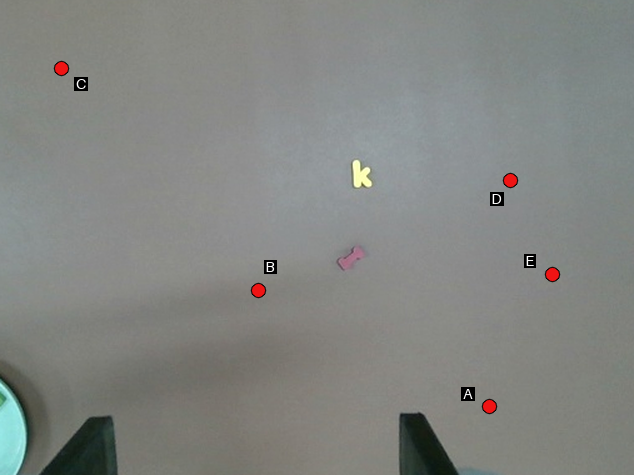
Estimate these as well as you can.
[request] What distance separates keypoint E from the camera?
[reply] 62.3 cm
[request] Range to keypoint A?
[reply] 63.3 cm
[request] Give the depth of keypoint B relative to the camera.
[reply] 61.6 cm
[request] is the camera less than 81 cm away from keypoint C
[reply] Yes
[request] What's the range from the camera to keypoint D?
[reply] 61.4 cm
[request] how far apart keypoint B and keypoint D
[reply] 34.5 cm
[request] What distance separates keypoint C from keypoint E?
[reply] 67.0 cm
